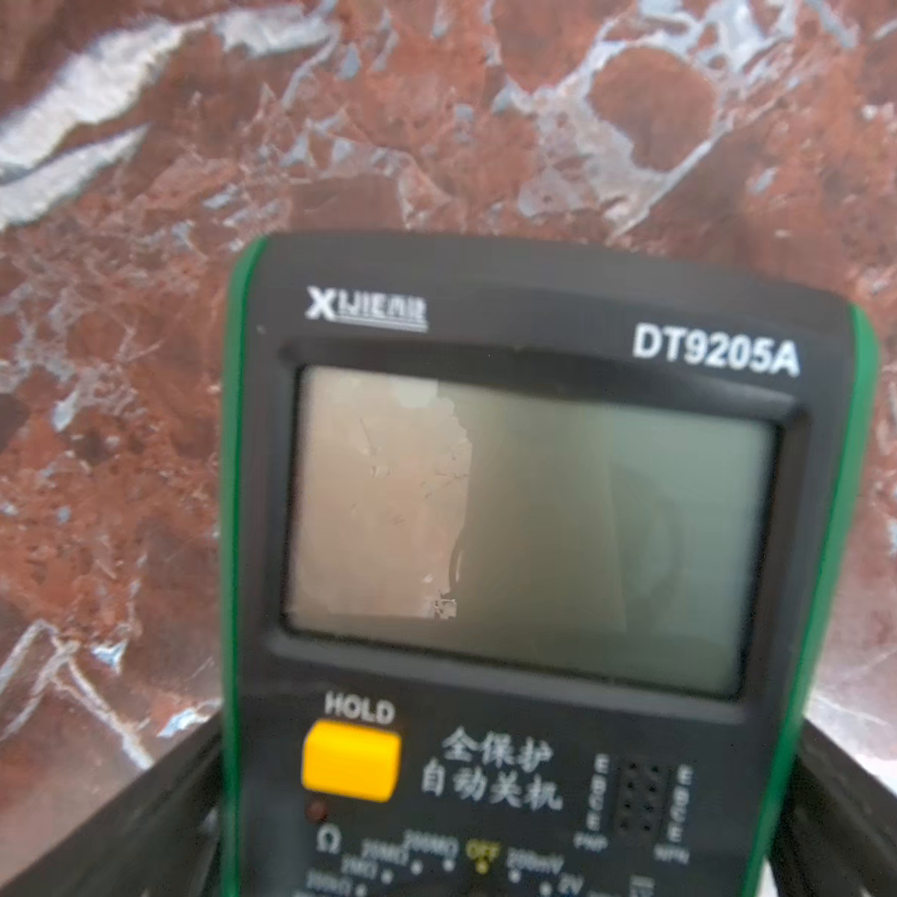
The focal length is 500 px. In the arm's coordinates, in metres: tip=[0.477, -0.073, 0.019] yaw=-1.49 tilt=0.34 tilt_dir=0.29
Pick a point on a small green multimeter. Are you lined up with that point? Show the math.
Small green multimeter: pixel (526, 506)
Spot straight below the gripper: (504, 730)
Gap right in the image: about 0.005 m
Gap up in the image: about 0.046 m
Image right, in the arm's axes = (cos(yaw), sin(yaw)) = (cos(-1.49), sin(-1.49)) = (0.081, -0.997)
Image up, in the arm's axes = (-sin(yaw), cos(yaw)) = (0.997, 0.081)
Move = gap right * image right + gap up * image up = 0.005 * (0.081, -0.997) + 0.046 * (0.997, 0.081) = (0.046, -0.001) m
Goal = tip + move = (0.477, -0.073) + (0.046, -0.001) = (0.523, -0.074) m
Distance to move = sqrt(0.046^2 + (-0.001)^2) = 0.046 m
Lined up (within 0.02 m)? 0.046 >= 0.02, so no
